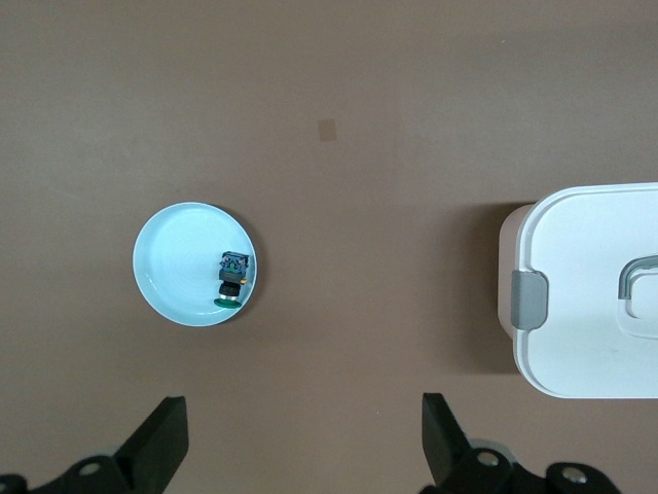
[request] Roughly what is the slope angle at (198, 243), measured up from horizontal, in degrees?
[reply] 1 degree
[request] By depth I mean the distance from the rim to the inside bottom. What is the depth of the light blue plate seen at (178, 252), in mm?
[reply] 15 millimeters
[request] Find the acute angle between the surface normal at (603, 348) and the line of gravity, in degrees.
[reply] 1 degree
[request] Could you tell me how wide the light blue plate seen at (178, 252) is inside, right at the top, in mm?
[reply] 167 millimeters
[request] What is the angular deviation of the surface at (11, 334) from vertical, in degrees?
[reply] 90 degrees
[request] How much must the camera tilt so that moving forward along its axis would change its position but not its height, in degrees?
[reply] 82 degrees
